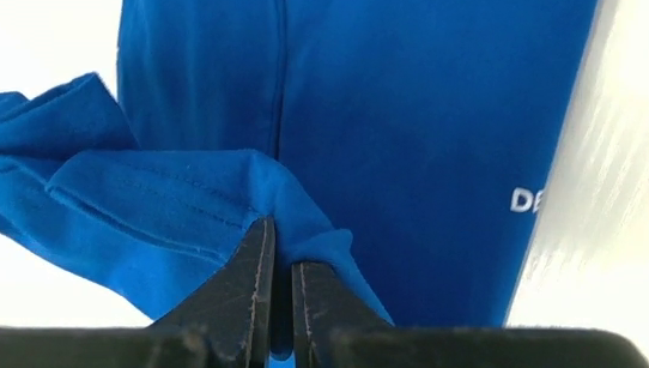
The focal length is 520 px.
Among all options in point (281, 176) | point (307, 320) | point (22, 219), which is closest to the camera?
point (307, 320)

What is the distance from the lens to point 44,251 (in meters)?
0.17

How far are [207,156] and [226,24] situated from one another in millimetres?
82

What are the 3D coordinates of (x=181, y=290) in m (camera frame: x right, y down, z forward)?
(-0.045, 0.033, 0.158)

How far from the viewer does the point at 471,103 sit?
0.580 feet

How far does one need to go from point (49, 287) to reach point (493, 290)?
0.35 meters

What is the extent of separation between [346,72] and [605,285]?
4.52 inches

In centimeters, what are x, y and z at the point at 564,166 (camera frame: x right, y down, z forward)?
(7.8, -0.6, 17.3)

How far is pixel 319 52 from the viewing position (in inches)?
7.93

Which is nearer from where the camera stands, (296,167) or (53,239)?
(53,239)

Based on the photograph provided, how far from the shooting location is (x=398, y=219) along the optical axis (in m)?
0.20

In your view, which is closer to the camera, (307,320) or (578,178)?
(307,320)

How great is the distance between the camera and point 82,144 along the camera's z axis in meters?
0.18

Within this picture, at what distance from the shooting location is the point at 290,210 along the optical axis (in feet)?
0.45

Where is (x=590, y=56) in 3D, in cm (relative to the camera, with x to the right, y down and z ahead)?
(8.2, -3.9, 16.4)

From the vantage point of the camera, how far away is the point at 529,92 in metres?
0.17

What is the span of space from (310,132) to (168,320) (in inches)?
5.37

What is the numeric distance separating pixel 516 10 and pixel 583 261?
85mm

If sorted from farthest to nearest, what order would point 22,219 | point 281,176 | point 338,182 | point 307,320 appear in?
point 338,182
point 22,219
point 281,176
point 307,320

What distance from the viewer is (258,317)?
85 millimetres

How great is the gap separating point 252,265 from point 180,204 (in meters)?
0.06

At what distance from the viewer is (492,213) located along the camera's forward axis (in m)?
0.18

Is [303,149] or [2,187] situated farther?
[303,149]
